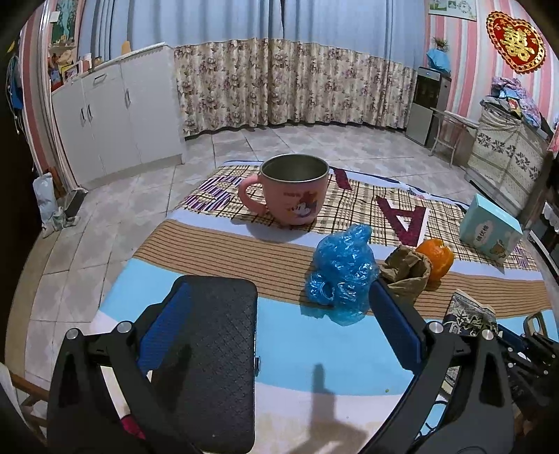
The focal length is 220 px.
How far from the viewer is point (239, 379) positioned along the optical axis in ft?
0.395

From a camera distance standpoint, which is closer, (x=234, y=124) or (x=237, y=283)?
(x=237, y=283)

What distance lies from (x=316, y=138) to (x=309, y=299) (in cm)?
195.0

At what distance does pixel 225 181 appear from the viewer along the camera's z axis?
343 millimetres

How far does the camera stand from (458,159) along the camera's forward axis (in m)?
1.810

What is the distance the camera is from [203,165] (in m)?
1.426

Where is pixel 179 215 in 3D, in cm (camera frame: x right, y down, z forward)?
(-13.5, -0.9, 27.0)

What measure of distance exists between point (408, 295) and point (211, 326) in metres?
0.176

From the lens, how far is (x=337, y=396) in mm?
120

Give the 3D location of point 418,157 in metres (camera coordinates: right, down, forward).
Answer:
(1.409, -0.653, 1.792)

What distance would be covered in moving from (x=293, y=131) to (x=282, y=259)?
2.043 metres

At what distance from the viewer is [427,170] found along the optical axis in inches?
61.75

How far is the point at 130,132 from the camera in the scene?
113.3cm

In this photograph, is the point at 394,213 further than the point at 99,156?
No

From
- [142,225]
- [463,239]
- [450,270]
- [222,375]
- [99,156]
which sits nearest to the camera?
[222,375]

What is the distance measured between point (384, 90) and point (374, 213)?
103.53 inches

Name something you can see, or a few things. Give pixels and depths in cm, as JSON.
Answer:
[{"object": "orange peel", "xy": [435, 258], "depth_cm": 18.1}, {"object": "black case", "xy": [217, 356], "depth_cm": 13.2}, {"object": "crumpled blue plastic bag", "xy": [341, 272], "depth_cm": 17.1}, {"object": "crumpled brown paper wad", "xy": [407, 271], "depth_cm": 17.9}, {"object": "pink cartoon mug", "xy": [293, 190], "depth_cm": 21.9}]

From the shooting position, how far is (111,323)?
145 millimetres
